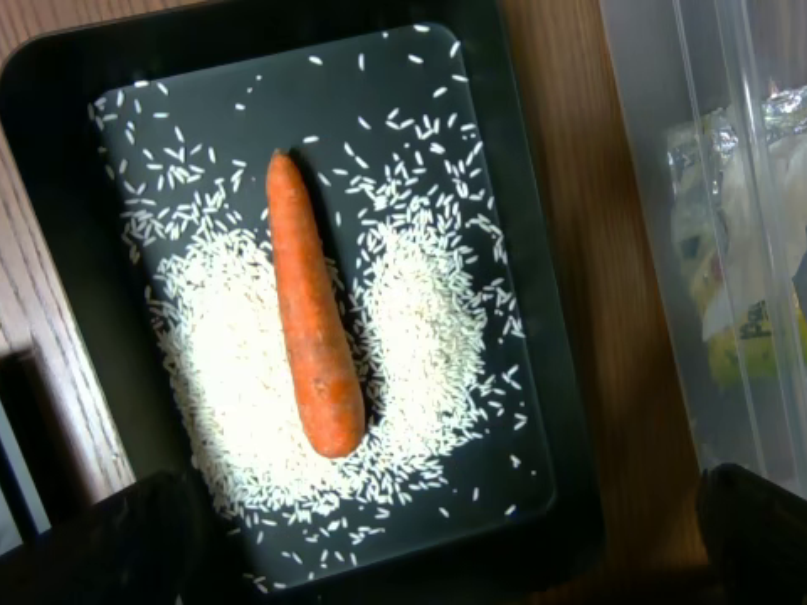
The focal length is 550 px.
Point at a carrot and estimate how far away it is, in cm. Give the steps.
Location: (316, 347)
Endpoints: (270, 165), (343, 455)
Apparent size = sqrt((343 - 270)^2 + (455 - 165)^2) = 299 px
Physical size: about 13.3 cm
Depth = focal length * physical size / apparent size = 550 * 13.3 / 299 = 24.5 cm
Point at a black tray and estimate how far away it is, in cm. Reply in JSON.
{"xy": [86, 61], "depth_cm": 21.2}
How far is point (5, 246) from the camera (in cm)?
23.6
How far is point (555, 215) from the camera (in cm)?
26.3
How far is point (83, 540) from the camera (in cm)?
7.1
